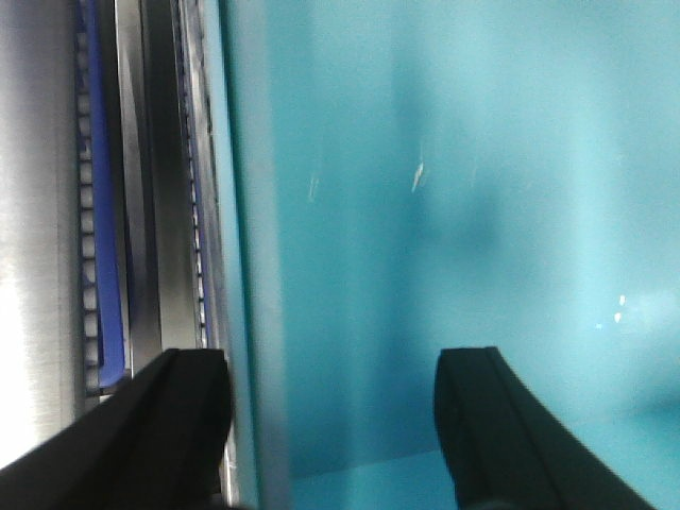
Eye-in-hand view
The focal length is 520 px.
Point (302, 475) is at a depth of 21.8 centimeters.
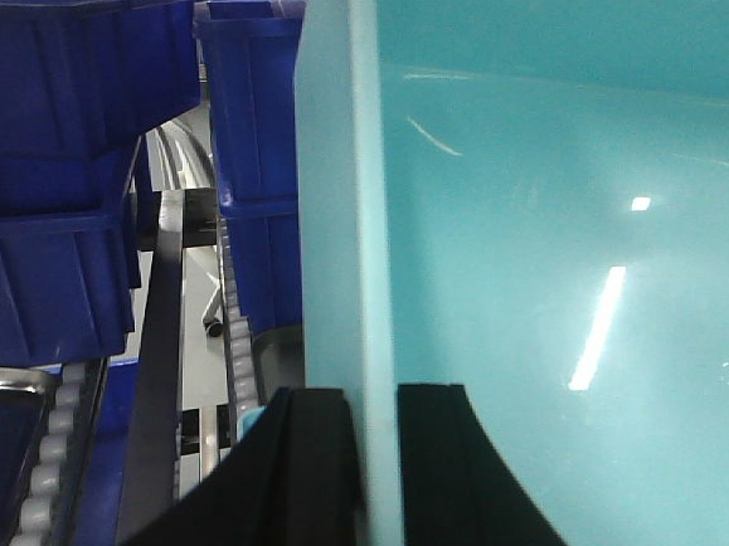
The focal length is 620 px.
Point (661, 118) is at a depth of 25.2 centimeters.
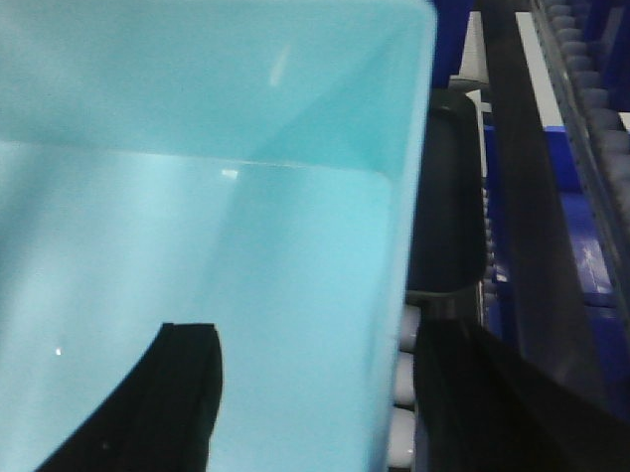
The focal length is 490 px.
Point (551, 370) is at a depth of 29.9 centimeters.
